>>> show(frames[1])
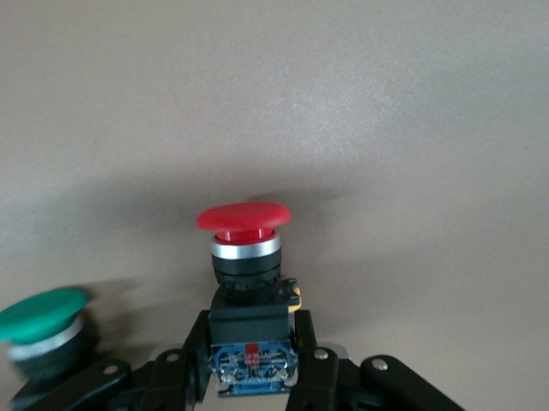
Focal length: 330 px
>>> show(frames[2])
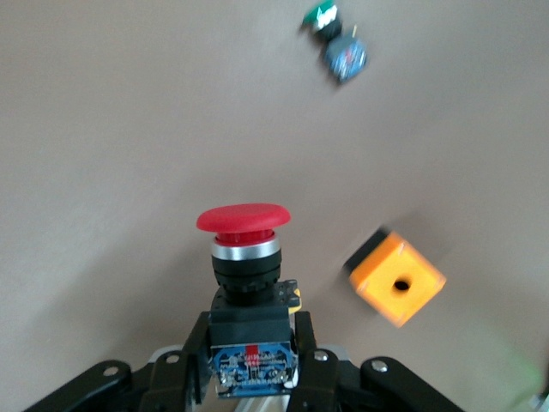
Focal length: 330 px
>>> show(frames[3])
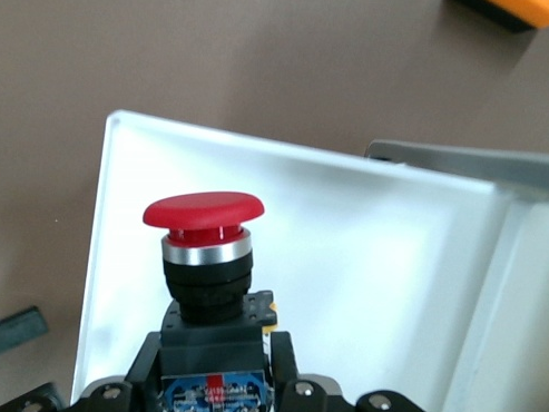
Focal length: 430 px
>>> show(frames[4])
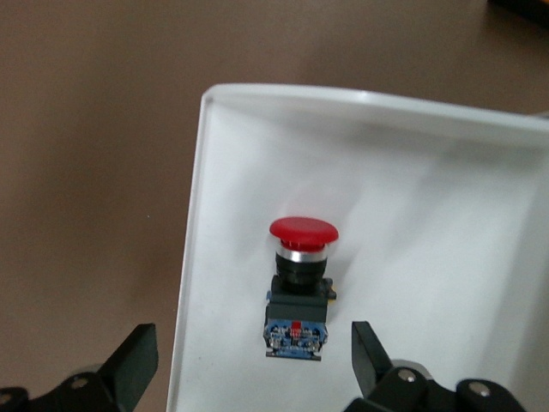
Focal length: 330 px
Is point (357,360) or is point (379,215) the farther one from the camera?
point (379,215)
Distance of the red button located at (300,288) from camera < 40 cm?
Yep
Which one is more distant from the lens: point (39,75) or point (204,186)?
point (39,75)
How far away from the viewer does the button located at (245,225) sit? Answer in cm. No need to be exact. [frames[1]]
13
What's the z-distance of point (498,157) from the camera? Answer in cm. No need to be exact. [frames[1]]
16
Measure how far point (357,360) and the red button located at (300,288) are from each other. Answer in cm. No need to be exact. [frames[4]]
8
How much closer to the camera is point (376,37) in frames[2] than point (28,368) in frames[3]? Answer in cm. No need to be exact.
6
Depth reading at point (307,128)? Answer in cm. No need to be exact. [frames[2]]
39
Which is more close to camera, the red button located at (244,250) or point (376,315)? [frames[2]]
red button located at (244,250)
